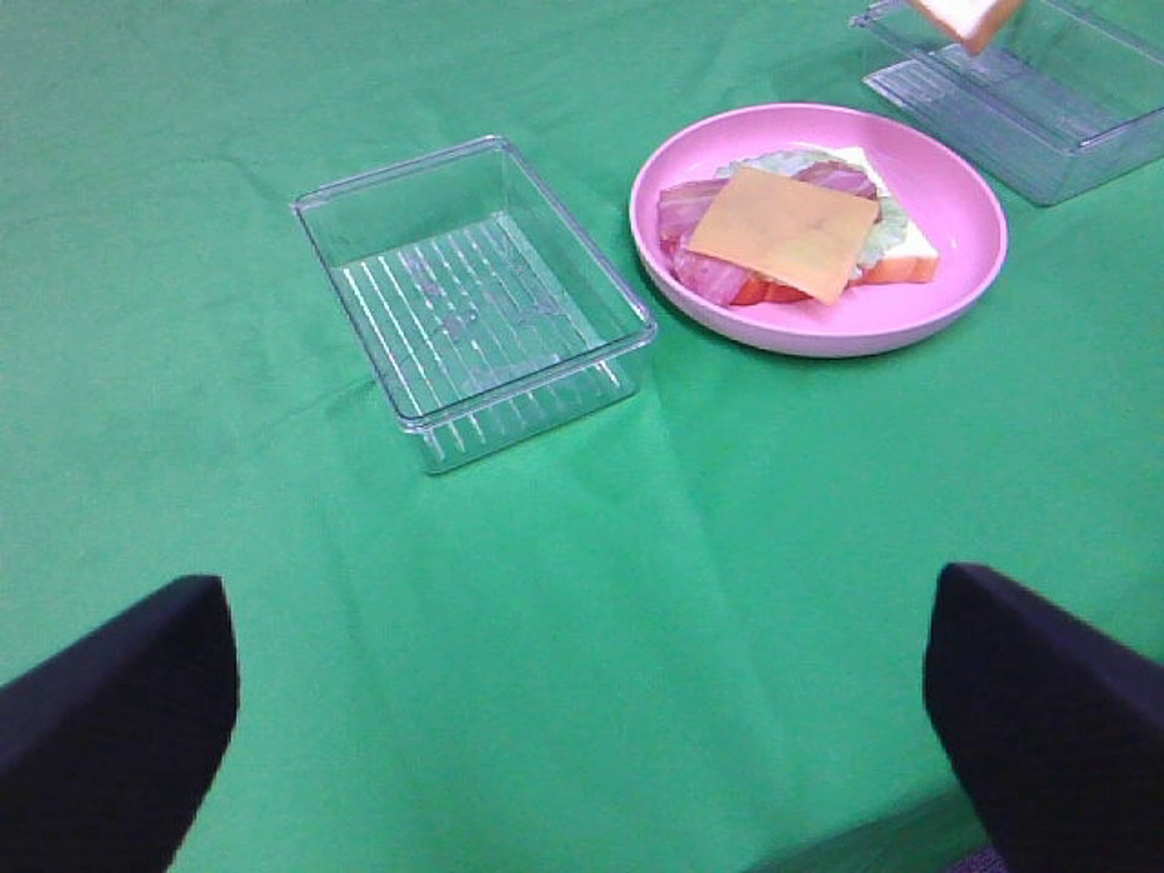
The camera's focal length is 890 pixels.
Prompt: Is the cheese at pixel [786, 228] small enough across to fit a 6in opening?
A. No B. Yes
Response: B.

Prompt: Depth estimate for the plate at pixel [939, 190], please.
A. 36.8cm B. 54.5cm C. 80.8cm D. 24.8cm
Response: B.

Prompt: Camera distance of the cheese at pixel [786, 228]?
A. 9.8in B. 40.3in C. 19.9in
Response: C.

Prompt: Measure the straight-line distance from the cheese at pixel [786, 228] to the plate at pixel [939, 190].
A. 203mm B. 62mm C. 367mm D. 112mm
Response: D.

